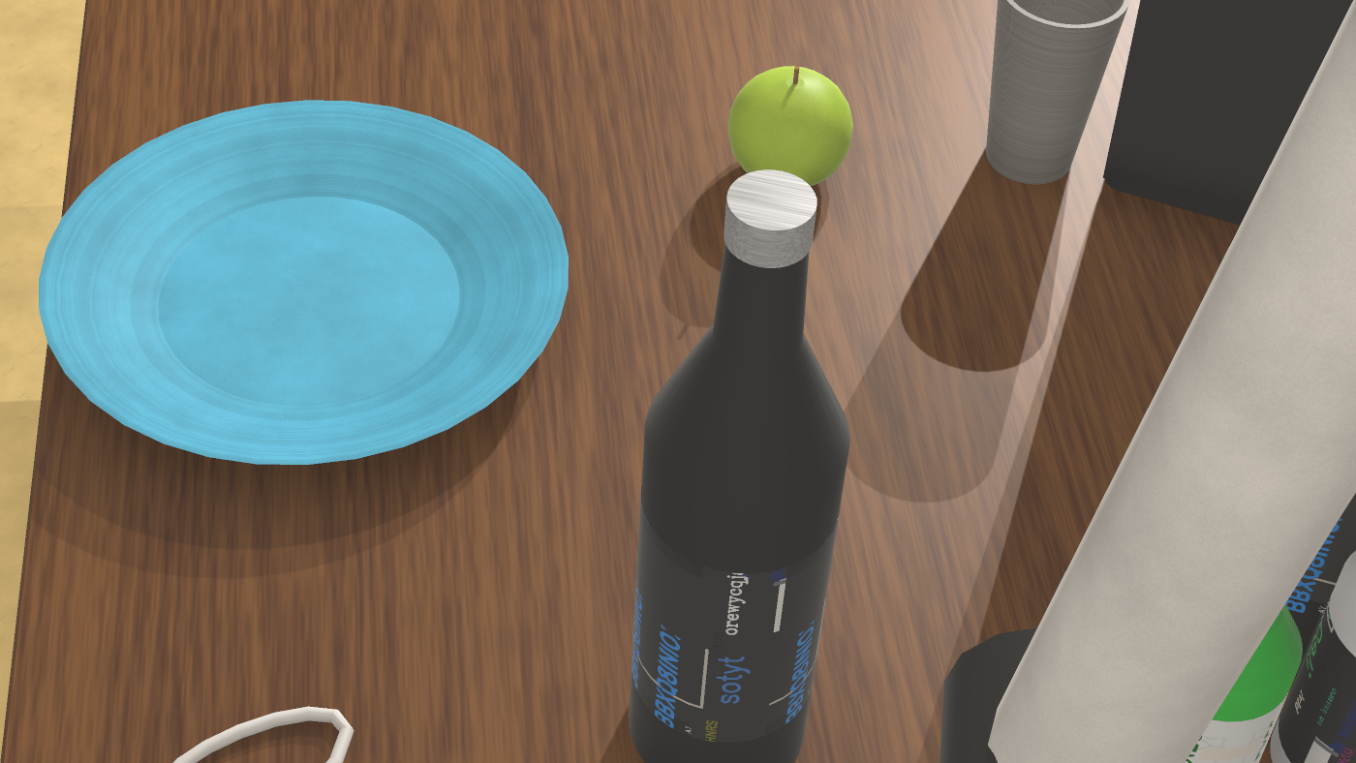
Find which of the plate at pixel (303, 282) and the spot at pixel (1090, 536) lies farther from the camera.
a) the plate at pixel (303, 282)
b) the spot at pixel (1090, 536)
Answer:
a)
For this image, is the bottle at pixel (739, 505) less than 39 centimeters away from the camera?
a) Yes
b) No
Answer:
b)
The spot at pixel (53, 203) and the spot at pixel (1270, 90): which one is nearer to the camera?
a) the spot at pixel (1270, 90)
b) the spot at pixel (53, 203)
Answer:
a)
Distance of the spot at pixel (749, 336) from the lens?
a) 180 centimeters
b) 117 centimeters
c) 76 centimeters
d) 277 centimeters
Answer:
c)
